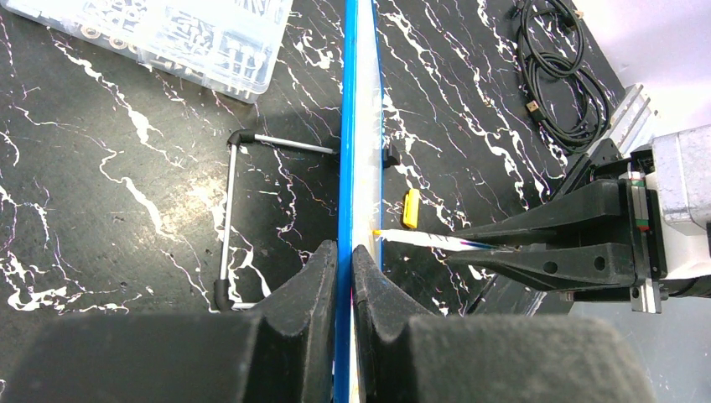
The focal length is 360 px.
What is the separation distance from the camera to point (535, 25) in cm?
57.5

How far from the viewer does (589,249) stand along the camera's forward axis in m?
0.21

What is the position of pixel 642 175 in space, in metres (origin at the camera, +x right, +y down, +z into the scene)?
(0.173, -0.017, 0.210)

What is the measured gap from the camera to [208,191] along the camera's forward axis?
0.31m

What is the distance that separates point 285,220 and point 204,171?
82 millimetres

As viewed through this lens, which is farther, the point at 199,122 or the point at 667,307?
the point at 667,307

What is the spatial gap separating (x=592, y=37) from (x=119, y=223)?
2.601 feet

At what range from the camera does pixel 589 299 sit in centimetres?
24.8

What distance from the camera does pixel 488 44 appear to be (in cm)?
51.4

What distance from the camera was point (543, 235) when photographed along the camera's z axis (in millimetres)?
246

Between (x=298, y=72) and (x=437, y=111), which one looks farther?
(x=437, y=111)

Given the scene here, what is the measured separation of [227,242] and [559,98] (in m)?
0.55

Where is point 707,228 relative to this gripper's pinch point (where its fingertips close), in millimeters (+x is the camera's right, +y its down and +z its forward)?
(155, -8, 3)

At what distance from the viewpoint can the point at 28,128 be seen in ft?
0.86

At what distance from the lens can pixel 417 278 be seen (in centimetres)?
38.7

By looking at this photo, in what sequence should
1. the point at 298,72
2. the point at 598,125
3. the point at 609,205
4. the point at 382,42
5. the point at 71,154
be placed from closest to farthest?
the point at 609,205 < the point at 71,154 < the point at 298,72 < the point at 382,42 < the point at 598,125

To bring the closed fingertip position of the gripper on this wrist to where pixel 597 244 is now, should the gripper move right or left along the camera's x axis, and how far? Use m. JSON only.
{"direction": "right", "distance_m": 0.143}

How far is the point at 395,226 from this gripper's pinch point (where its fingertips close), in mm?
243

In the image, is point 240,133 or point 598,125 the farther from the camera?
point 598,125

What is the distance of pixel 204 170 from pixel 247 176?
0.04m

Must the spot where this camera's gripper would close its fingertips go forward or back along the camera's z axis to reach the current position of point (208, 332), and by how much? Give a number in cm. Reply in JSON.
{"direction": "back", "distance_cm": 11.7}

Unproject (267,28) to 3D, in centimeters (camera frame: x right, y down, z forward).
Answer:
(-7.7, -16.6, 33.9)

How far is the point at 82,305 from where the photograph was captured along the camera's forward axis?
0.26 meters

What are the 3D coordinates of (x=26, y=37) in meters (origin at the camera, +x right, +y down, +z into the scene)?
(-0.244, -0.127, 0.271)

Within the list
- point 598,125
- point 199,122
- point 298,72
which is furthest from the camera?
point 598,125

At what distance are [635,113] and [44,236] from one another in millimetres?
861

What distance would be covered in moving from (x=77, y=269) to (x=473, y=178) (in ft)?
1.34
